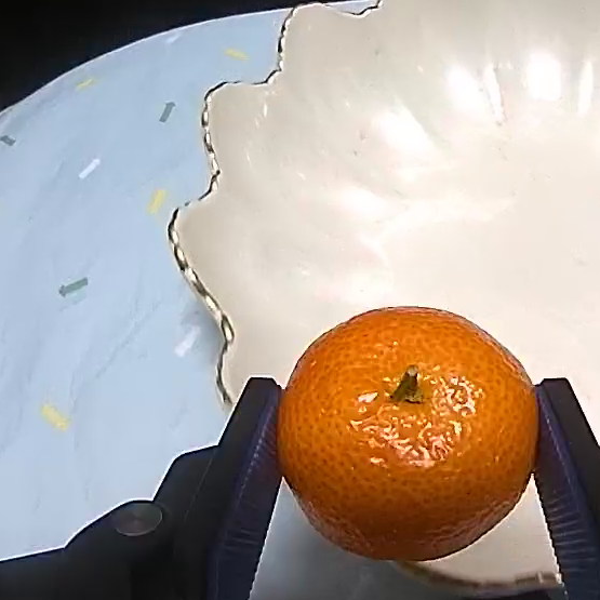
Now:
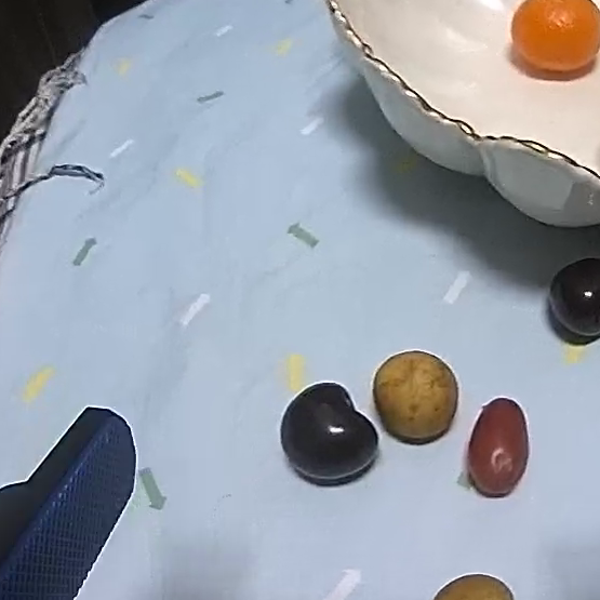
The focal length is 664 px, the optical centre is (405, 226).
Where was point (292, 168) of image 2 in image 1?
[168, 407]
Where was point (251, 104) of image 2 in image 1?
[120, 297]
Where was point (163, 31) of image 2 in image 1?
[26, 165]
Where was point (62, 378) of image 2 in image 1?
out of view
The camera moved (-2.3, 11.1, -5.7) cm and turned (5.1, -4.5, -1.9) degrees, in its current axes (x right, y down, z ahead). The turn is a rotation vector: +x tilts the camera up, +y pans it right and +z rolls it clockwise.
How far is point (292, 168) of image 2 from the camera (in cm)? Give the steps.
Same point in image 1: (168, 407)
Lens distortion: too large to triangulate
Depth ≈ 28.7 cm
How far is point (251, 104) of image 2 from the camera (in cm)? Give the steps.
Same point in image 1: (120, 297)
Lens distortion: too large to triangulate
Depth ≈ 32.2 cm
